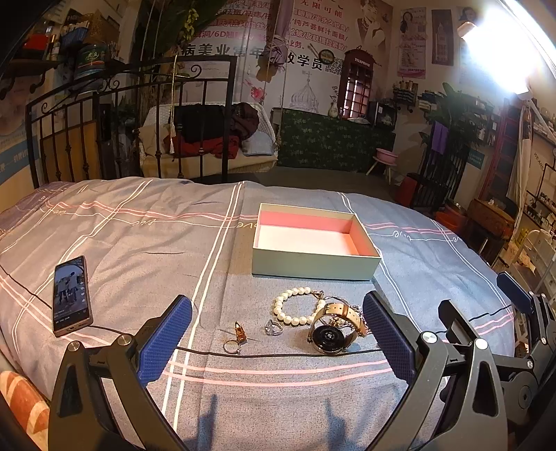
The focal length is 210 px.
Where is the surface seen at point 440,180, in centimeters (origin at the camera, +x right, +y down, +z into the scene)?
(190.6, -62.2, 191.8)

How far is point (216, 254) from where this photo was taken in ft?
1.19

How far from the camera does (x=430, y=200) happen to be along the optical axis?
1898mm

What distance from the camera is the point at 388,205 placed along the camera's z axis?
61.9 cm

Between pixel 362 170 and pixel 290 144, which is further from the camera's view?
pixel 362 170

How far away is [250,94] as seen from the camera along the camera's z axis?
2.31m

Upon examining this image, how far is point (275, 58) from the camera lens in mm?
1815

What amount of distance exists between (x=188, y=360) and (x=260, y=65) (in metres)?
3.00

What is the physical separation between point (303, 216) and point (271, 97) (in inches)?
104.71

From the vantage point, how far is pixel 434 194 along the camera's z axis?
6.207 ft

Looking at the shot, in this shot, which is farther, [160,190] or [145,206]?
[160,190]

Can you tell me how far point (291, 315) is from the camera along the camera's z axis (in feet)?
0.85

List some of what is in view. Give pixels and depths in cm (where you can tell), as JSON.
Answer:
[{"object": "black cable", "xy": [278, 355]}, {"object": "pearl bracelet", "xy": [288, 308]}, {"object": "phone", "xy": [71, 295]}, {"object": "plain ring", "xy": [231, 346]}, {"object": "silver ring", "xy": [272, 327]}, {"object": "bed", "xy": [138, 236], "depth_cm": 36.4}]

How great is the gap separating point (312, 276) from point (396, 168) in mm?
3275

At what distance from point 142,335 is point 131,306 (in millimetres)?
220

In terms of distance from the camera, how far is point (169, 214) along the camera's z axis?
456mm

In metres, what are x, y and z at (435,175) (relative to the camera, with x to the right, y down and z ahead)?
(1.781, -0.661, 1.862)

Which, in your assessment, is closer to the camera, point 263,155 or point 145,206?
point 145,206
